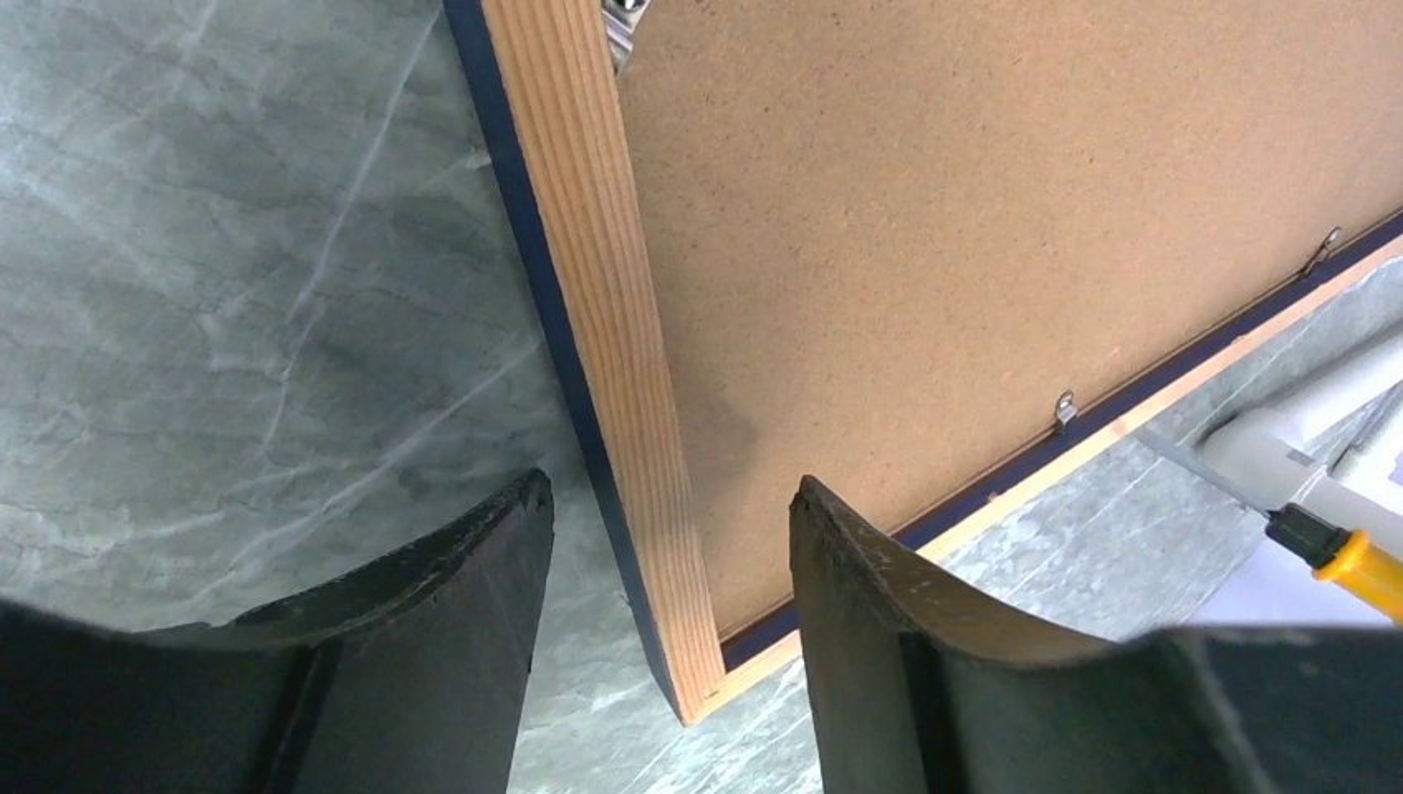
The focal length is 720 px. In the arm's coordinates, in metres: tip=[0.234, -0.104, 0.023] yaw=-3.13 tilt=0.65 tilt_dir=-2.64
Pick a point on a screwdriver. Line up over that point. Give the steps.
Screwdriver: at (1337, 550)
Going straight down, the gripper lands at: (670, 485)
Offset right in the picture ≈ 0.182 m
Offset up in the picture ≈ -0.053 m
Picture right, in the arm's axes = (cos(yaw), sin(yaw)) = (cos(-3.13), sin(-3.13)) = (-1.000, -0.012)
Picture up, in the arm's axes = (-sin(yaw), cos(yaw)) = (0.012, -1.000)
Move = offset right * picture right + offset up * picture up = 0.182 * (-1.000, -0.012) + (-0.053) * (0.012, -1.000) = (-0.183, 0.051) m
New position = tip + move = (0.234, -0.104) + (-0.183, 0.051) = (0.051, -0.053) m
Distance to move = sqrt((-0.183)^2 + 0.051^2) = 0.190 m
Lined up before moving (within 0.02 m)? 0.190 >= 0.02, so no
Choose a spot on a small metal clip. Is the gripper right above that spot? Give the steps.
Small metal clip: at (1064, 412)
Going straight down, the gripper lands at: (670, 485)
Offset right in the picture ≈ 0.157 m
Offset up in the picture ≈ -0.040 m (measured parallel to the ground, though from here the point appears above the landing spot)
Picture right, in the arm's axes = (cos(yaw), sin(yaw)) = (cos(-3.13), sin(-3.13)) = (-1.000, -0.012)
Picture up, in the arm's axes = (-sin(yaw), cos(yaw)) = (0.012, -1.000)
Move = offset right * picture right + offset up * picture up = 0.157 * (-1.000, -0.012) + (-0.040) * (0.012, -1.000) = (-0.157, 0.038) m
New position = tip + move = (0.234, -0.104) + (-0.157, 0.038) = (0.077, -0.066) m
Distance to move = sqrt((-0.157)^2 + 0.038^2) = 0.162 m
Lined up (within 0.02 m)? 0.162 >= 0.02, so no
